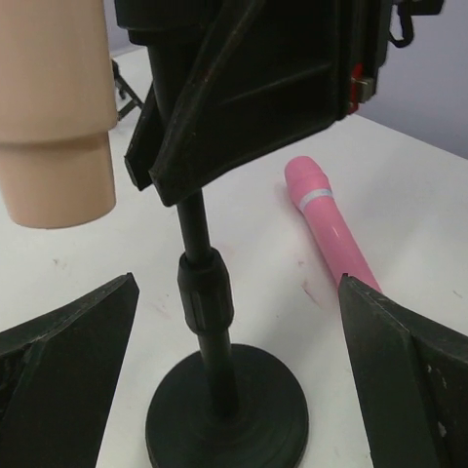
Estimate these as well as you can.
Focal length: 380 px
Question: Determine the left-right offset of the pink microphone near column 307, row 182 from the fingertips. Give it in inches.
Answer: 2.5 inches right

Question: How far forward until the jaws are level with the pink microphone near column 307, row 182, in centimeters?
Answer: approximately 22.5 centimeters

